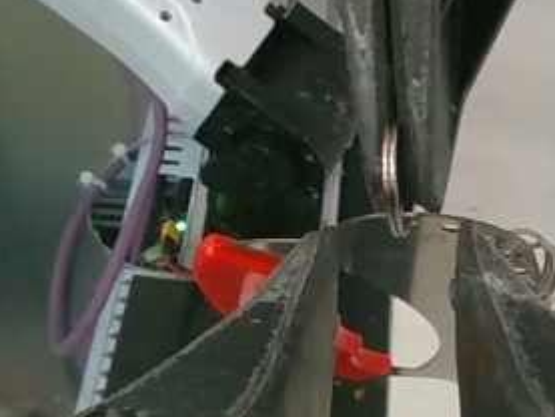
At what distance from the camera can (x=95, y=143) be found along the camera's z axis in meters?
0.57

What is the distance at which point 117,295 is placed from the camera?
1.686 feet

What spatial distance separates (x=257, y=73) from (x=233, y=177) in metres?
0.06

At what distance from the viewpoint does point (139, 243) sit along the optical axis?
0.54 m

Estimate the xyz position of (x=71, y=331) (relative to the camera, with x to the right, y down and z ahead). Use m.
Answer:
(-0.111, 0.067, 0.504)

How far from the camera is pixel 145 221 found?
21.51 inches

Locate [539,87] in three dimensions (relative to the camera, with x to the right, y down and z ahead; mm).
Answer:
(191, -88, 606)

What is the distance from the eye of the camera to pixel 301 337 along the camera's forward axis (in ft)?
0.33

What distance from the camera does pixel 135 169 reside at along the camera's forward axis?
1.840ft

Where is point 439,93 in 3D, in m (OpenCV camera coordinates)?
(0.030, -0.021, 0.157)

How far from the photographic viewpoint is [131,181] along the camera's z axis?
1.831 feet

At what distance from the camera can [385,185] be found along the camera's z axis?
0.16m

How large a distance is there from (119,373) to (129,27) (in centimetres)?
18.7

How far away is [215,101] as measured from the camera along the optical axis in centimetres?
41.8
